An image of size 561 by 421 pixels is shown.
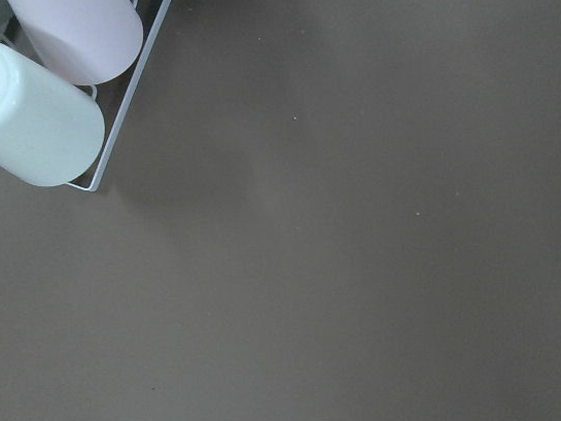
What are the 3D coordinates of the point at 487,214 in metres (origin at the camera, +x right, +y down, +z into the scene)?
(0.184, 0.004, 0.433)

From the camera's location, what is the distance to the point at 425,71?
435 millimetres

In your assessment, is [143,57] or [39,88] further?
[143,57]

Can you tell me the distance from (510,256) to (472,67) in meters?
0.173

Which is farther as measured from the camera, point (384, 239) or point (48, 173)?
point (384, 239)

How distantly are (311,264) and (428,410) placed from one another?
0.165 meters

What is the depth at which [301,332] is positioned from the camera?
0.413 metres

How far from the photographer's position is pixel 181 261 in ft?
1.333

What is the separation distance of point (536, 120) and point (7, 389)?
516 millimetres

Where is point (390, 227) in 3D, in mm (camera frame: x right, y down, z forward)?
(97, 16, 425)

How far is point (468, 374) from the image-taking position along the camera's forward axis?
424mm

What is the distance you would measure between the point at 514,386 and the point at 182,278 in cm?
30.8

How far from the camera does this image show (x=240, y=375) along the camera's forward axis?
40.6 cm

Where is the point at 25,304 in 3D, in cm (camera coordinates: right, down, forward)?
(-21.4, 7.8, 39.3)

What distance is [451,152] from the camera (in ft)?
1.421

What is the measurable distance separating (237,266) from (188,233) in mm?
50

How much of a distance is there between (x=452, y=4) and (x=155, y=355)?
406 millimetres

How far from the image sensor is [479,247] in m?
0.431

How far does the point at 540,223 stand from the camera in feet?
1.433

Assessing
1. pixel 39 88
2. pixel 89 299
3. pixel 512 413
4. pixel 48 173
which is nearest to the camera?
pixel 39 88

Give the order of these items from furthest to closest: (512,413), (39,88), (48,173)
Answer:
(512,413), (48,173), (39,88)

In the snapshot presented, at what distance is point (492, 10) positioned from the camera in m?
0.444
